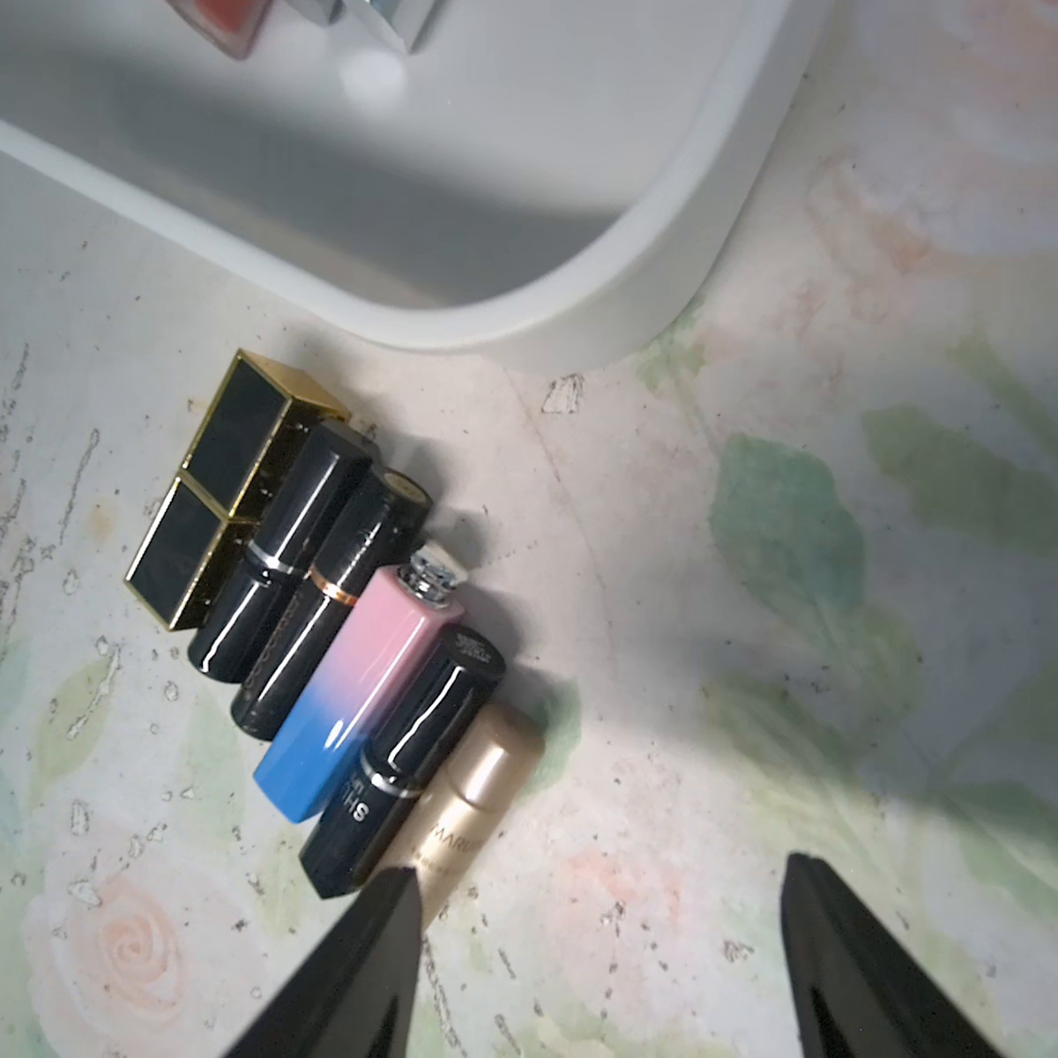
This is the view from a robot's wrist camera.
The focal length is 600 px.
Give me the depth of the lipstick at (416, 736). Round it. Don't use digits.
Answer:
Fifteen centimetres
The lipstick at (416, 736) — real length? Round it. Don't use digits.
Answer:
Eight centimetres
The lipstick at (416, 736) width? Round it. Don't use digits.
Answer:
Two centimetres
